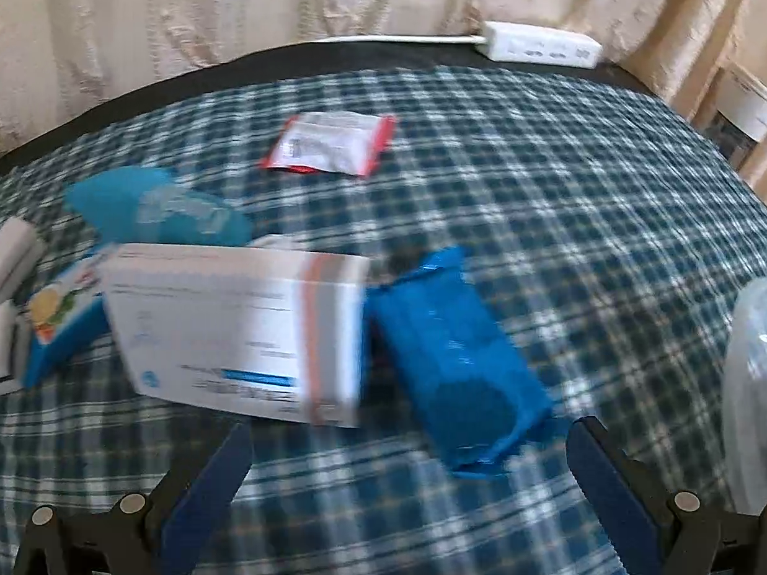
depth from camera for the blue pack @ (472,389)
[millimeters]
~138 mm
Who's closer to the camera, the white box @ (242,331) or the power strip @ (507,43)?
the white box
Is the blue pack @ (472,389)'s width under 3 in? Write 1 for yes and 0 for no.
1
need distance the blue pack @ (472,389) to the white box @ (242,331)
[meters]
~0.084 m
